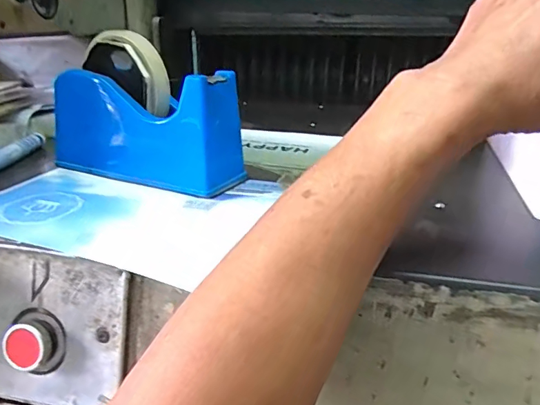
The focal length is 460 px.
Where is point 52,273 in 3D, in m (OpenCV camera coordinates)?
(-0.133, 0.044, 0.270)

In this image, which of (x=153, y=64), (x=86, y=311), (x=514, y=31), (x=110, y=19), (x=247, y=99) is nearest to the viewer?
(x=514, y=31)

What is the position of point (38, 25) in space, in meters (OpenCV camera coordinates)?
(-0.239, -0.183, 0.461)

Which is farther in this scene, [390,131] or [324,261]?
[390,131]

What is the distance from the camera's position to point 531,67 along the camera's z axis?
0.739ft

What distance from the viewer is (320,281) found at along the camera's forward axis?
0.191 meters

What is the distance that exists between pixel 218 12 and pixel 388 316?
2.259 ft

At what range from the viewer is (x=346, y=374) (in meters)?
0.249

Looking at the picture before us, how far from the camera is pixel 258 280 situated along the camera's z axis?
0.186m

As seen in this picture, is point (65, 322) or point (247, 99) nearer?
point (65, 322)

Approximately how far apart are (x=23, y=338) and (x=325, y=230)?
7.83 inches

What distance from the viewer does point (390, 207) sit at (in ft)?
0.678

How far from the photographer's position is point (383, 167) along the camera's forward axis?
8.26 inches

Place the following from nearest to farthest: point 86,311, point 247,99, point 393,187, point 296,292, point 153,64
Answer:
point 296,292, point 393,187, point 86,311, point 153,64, point 247,99

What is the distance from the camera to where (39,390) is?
10.84 inches

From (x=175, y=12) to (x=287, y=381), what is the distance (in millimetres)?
682

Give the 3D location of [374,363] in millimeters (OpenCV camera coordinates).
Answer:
(55, 86, 246)

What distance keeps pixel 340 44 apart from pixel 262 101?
19.6cm

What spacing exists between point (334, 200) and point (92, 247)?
15.8 centimetres

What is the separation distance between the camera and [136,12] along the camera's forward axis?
65.0 centimetres

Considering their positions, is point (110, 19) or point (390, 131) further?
point (110, 19)

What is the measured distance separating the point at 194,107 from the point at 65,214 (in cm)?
11.4

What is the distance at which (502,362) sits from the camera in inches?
9.28
